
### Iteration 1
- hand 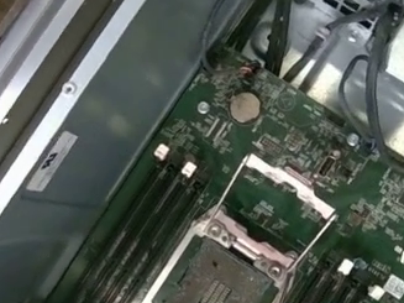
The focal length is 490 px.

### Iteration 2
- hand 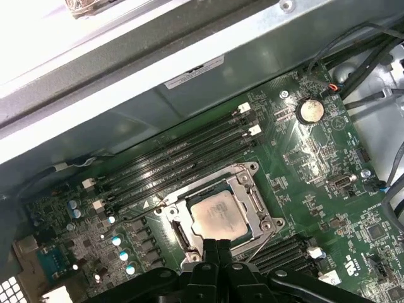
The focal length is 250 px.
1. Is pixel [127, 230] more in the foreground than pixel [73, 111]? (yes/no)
No.
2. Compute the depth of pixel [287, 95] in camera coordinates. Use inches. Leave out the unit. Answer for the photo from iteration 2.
8.7
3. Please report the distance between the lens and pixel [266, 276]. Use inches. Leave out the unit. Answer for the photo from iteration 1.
12.1
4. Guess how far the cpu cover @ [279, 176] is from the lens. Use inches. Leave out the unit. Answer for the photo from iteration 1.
12.3
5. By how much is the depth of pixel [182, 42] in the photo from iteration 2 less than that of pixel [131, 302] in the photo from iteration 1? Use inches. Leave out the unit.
9.5
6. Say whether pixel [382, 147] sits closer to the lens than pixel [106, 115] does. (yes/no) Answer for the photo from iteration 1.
No.
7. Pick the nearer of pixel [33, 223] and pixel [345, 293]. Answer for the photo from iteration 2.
pixel [345, 293]
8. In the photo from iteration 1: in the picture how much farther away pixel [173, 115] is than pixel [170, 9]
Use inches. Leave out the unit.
3.6
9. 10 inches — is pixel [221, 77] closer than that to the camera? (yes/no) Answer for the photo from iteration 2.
Yes.
